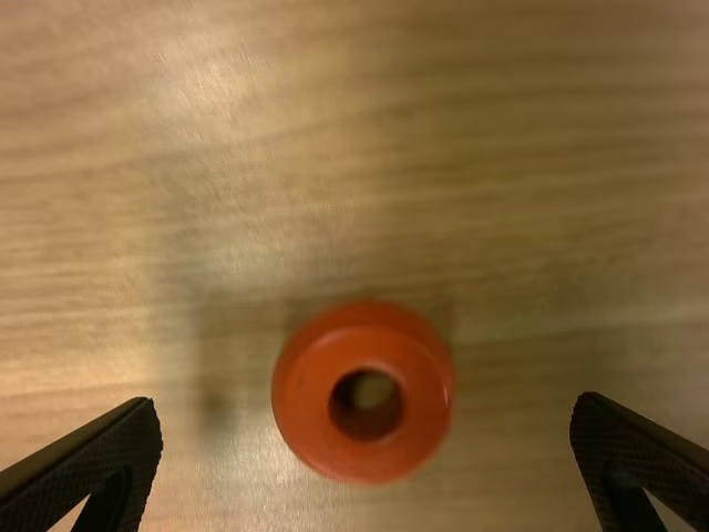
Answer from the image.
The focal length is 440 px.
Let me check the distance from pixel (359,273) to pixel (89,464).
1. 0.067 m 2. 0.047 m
1
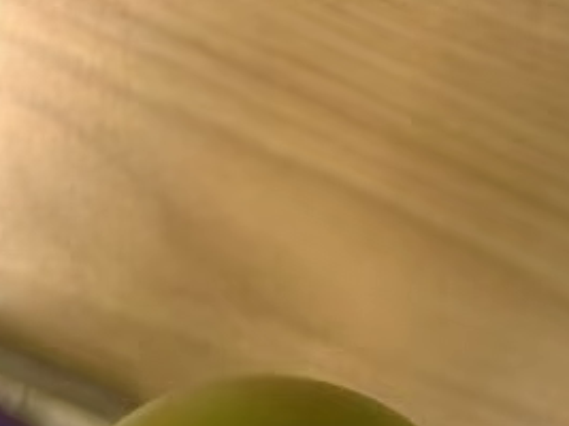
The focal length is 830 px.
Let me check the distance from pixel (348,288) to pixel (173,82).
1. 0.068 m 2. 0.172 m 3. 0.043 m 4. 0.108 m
1
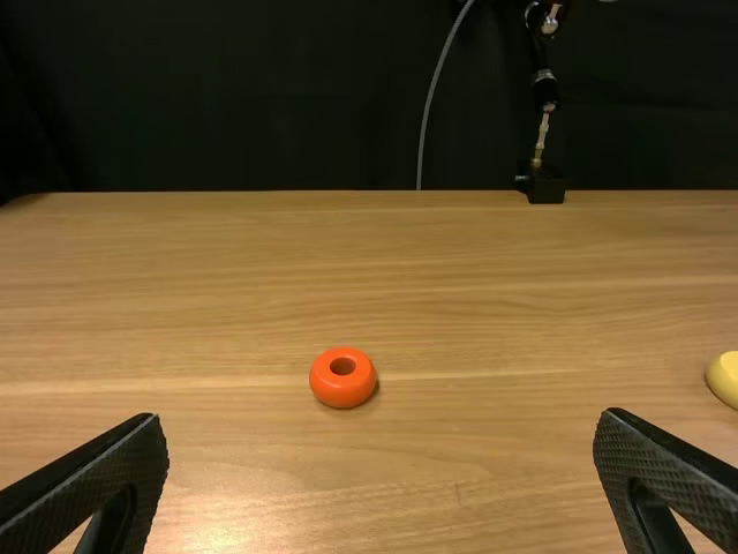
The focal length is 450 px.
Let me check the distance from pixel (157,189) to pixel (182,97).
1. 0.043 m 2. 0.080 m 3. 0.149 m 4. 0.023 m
3
